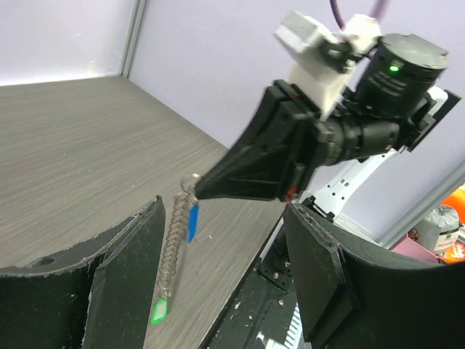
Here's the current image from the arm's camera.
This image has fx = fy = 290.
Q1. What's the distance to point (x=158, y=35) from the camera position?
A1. ~0.893 meters

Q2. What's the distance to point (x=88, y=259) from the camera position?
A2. ~0.077 meters

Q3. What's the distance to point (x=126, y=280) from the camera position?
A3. ~0.092 meters

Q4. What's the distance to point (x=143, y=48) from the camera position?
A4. ~0.931 meters

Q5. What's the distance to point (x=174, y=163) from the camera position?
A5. ~0.712 meters

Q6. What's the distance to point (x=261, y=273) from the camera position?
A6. ~0.550 meters

